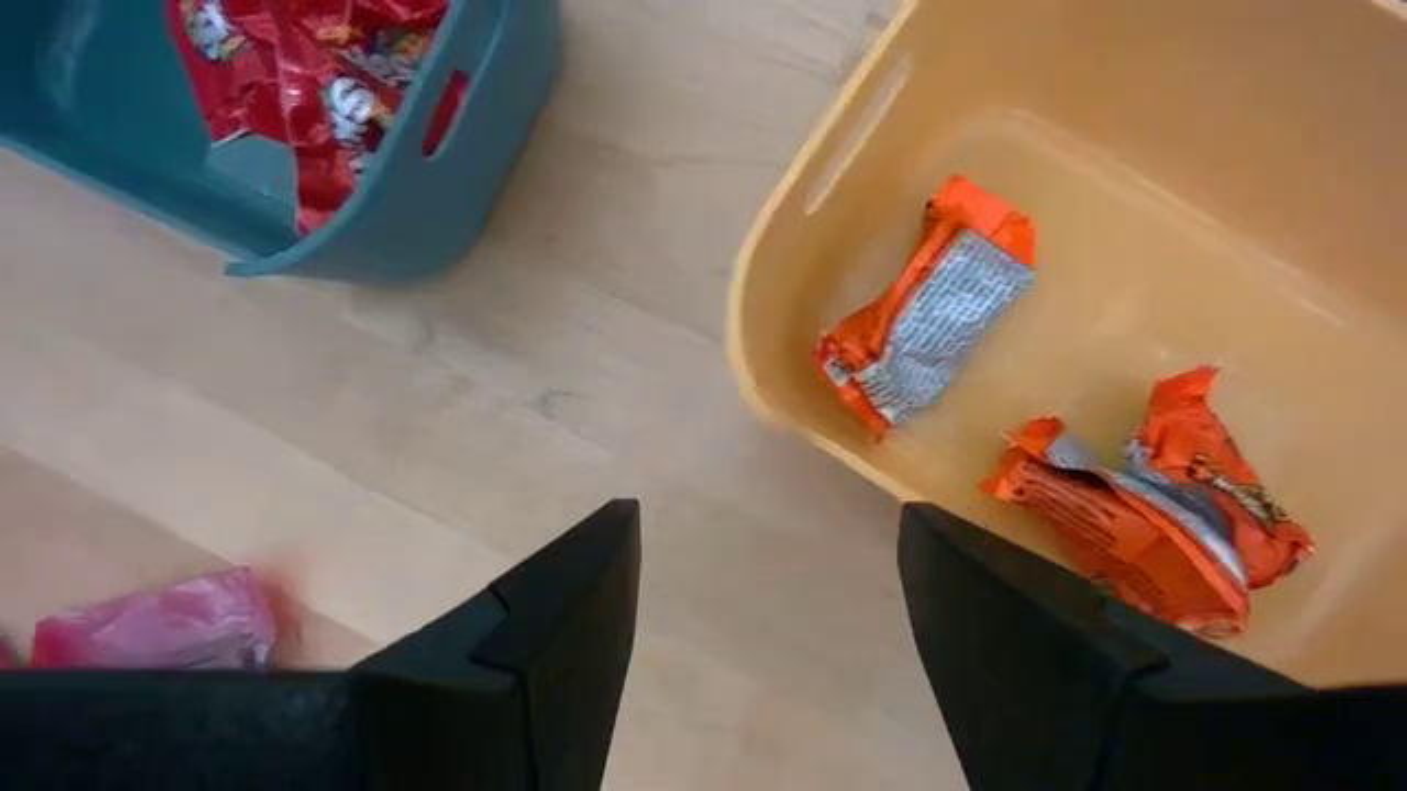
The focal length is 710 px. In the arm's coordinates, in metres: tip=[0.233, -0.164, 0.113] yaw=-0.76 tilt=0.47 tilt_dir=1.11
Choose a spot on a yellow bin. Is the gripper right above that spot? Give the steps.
Yellow bin: at (1183, 128)
Spot straight below the gripper: (797, 492)
Gap right in the picture ≈ 0.108 m
Gap up in the picture ≈ 0.103 m
Picture right, in the arm's axes = (cos(yaw), sin(yaw)) = (cos(-0.76), sin(-0.76)) = (0.725, -0.689)
Picture up, in the arm's axes = (-sin(yaw), cos(yaw)) = (0.689, 0.725)
Move = gap right × picture right + gap up × picture up = 0.108 × (0.725, -0.689) + 0.103 × (0.689, 0.725) = (0.149, 0.000) m
Goal = tip + move = (0.233, -0.164) + (0.149, 0.000) = (0.382, -0.164) m
Length of the move = √(0.149² + 0.000²) = 0.149 m
Lined up (within 0.02 m)? 0.149 ≥ 0.02, so no
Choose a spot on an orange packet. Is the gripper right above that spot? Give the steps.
Orange packet: at (1183, 449)
Spot straight below the gripper: (797, 492)
Gap right in the picture ≈ 0.105 m
Gap up in the picture ≈ 0.013 m
Picture right, in the arm's axes = (cos(yaw), sin(yaw)) = (cos(-0.76), sin(-0.76)) = (0.725, -0.689)
Picture up, in the arm's axes = (-sin(yaw), cos(yaw)) = (0.689, 0.725)
Move = gap right × picture right + gap up × picture up = 0.105 × (0.725, -0.689) + 0.013 × (0.689, 0.725) = (0.085, -0.063) m
Goal = tip + move = (0.233, -0.164) + (0.085, -0.063) = (0.318, -0.227) m
Length of the move = √(0.085² + (-0.063)²) = 0.106 m
Lined up (within 0.02 m)? 0.106 ≥ 0.02, so no
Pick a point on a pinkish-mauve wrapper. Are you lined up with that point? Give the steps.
Pinkish-mauve wrapper: at (192, 625)
Spot straight below the gripper: (797, 492)
Gap right in the picture ≈ -0.207 m
Gap up in the picture ≈ -0.048 m
Picture right, in the arm's axes = (cos(yaw), sin(yaw)) = (cos(-0.76), sin(-0.76)) = (0.725, -0.689)
Picture up, in the arm's axes = (-sin(yaw), cos(yaw)) = (0.689, 0.725)
Move = gap right × picture right + gap up × picture up = -0.207 × (0.725, -0.689) + (-0.048) × (0.689, 0.725) = (-0.183, 0.108) m
Goal = tip + move = (0.233, -0.164) + (-0.183, 0.108) = (0.050, -0.056) m
Length of the move = √((-0.183)² + 0.108²) = 0.212 m
Lined up (within 0.02 m)? 0.212 ≥ 0.02, so no
